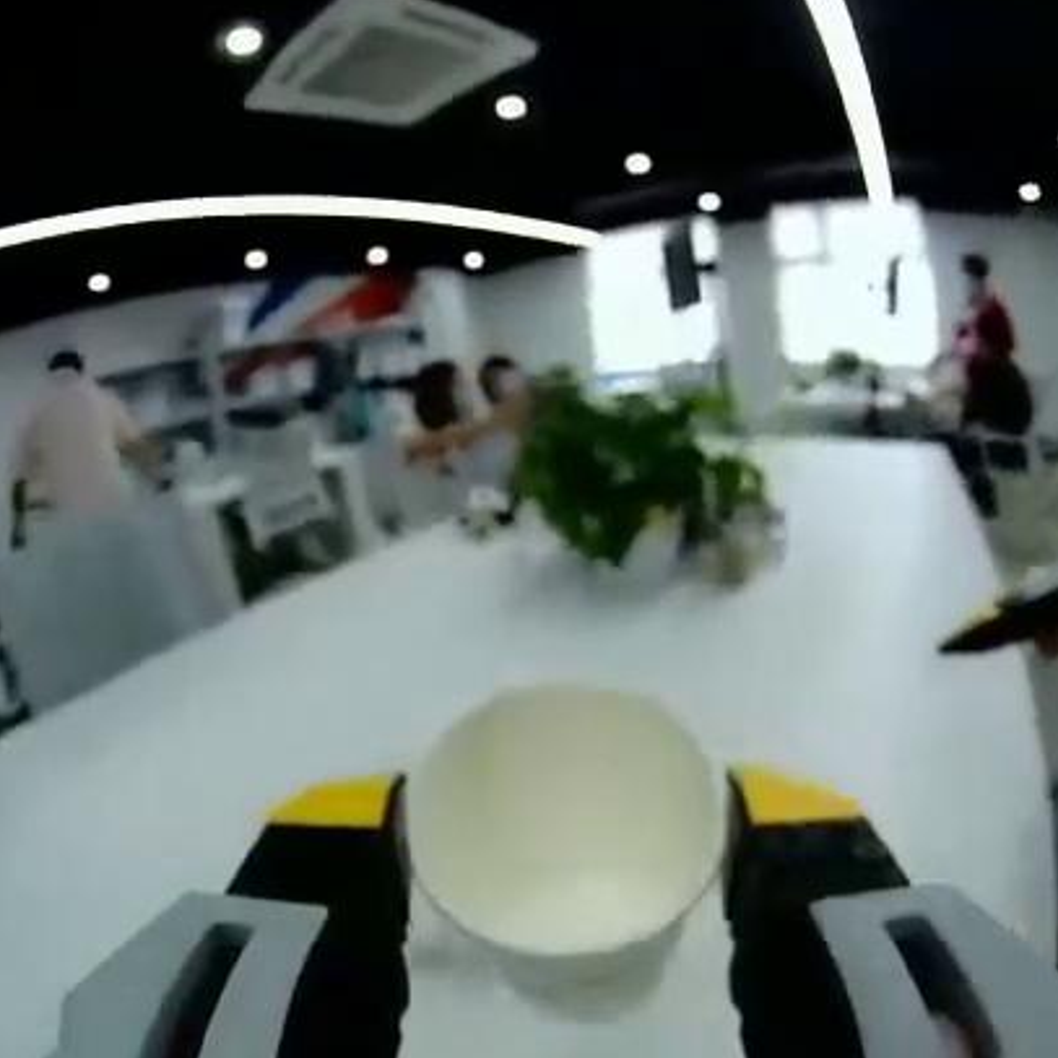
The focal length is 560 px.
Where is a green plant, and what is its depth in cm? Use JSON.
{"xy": [612, 466], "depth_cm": 70.7}
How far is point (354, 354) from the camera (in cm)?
373.9
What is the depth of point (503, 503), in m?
1.221
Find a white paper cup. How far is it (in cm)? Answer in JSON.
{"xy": [565, 809], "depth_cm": 10.2}
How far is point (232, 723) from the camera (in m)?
0.587
